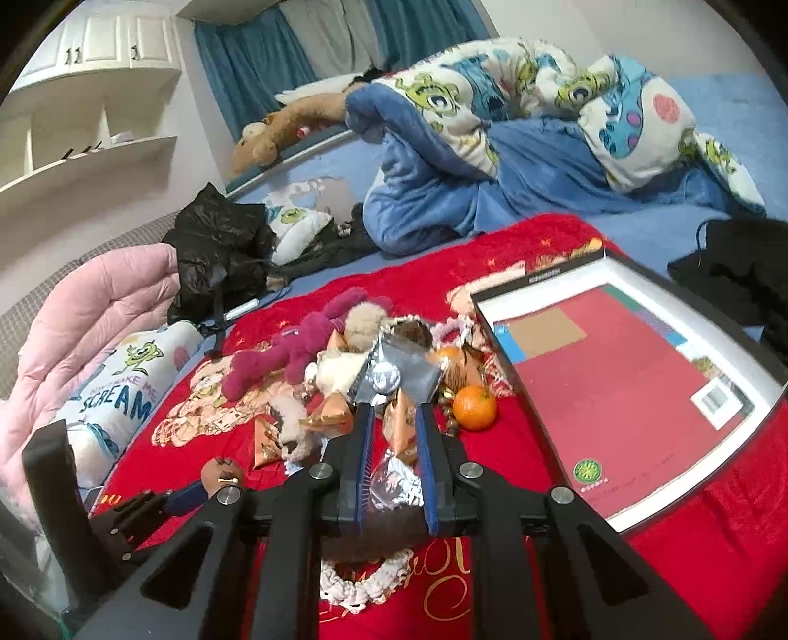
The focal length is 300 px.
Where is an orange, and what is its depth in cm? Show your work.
Position in the image: (474, 407)
Endpoints: (474, 385), (474, 431)
Span in pixels = 431 - 385 = 46 px
Physical span: about 3.8 cm
Depth = focal length * physical span / span in pixels = 300 * 3.8 / 46 = 24.8 cm
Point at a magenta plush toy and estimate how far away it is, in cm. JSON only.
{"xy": [296, 345], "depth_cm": 42.0}
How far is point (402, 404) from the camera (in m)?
0.233
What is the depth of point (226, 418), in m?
0.391
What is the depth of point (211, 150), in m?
1.167
